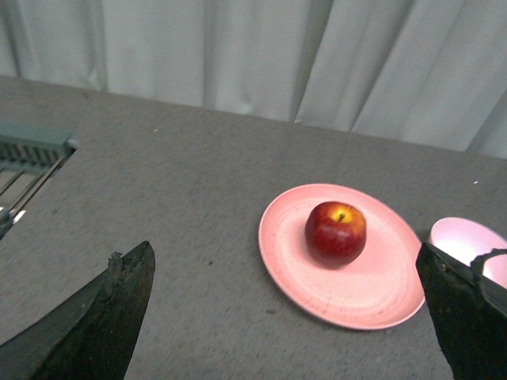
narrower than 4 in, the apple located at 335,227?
yes
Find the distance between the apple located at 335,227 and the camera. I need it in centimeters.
37.3 cm
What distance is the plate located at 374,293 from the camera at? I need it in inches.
15.7 in
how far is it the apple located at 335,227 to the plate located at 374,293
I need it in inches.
4.2 in
